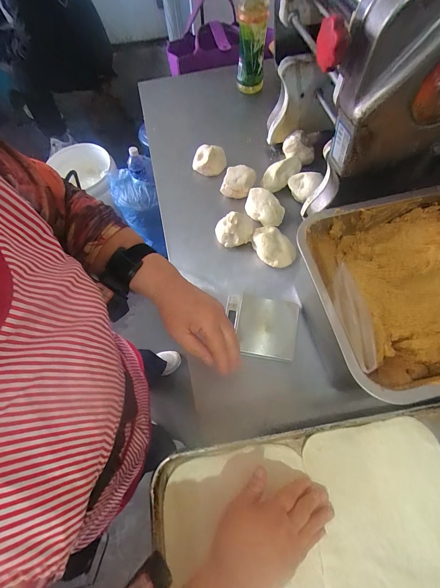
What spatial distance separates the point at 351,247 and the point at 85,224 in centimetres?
39.3

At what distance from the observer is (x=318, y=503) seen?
13.67 inches

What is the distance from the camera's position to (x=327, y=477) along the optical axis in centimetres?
37.1

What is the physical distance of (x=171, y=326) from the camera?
0.345 meters

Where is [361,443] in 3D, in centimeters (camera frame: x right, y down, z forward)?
(19.2, 20.3, 38.3)

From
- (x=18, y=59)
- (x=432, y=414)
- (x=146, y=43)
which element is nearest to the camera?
(x=432, y=414)

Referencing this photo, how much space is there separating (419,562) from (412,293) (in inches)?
13.16

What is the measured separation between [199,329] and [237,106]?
70.2 centimetres

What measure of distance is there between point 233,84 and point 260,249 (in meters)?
0.540

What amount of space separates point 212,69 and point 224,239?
0.596 m

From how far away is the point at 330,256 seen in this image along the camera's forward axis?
0.461 metres

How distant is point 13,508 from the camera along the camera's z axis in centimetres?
17.2

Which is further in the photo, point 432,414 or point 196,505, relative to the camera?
point 432,414

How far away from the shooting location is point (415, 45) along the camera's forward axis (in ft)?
0.957

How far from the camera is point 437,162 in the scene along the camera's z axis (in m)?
0.462

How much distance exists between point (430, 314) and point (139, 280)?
42.7 centimetres

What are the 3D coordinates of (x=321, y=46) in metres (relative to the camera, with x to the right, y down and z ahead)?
(0.124, -0.302, 0.344)

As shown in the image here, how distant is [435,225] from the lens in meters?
0.423

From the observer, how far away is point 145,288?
35.5 centimetres

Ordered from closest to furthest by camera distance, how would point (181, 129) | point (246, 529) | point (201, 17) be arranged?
point (246, 529) → point (181, 129) → point (201, 17)

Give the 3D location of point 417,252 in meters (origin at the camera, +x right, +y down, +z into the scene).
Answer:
(0.297, -0.063, 0.424)
